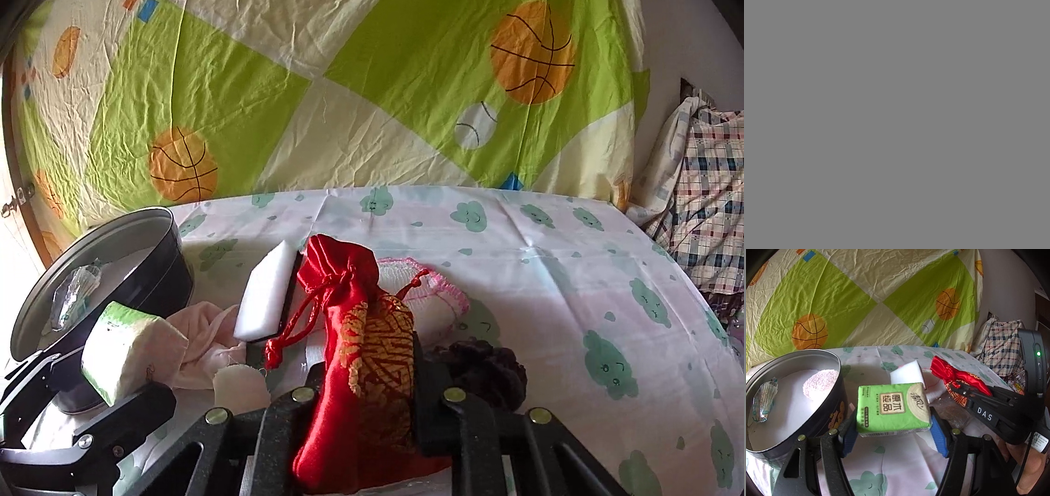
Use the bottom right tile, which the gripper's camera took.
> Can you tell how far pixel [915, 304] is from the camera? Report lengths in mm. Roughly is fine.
Its depth is about 374 mm.
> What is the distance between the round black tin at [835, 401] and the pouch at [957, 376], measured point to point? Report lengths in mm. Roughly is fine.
About 178 mm.
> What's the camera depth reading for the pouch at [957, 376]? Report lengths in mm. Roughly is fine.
Roughly 162 mm.
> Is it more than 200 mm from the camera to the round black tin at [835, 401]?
No
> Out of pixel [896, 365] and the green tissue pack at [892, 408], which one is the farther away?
Pixel [896, 365] lies farther out.
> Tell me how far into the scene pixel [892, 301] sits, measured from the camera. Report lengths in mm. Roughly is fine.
Roughly 337 mm from the viewpoint.
